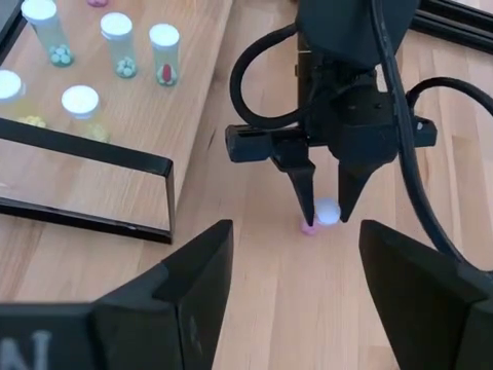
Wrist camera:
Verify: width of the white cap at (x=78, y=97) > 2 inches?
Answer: nope
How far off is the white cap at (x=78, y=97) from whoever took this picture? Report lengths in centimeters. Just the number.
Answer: 26.2
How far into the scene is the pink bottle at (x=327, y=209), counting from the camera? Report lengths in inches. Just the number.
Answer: 12.9
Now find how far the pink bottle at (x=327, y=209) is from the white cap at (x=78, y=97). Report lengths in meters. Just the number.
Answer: 0.237
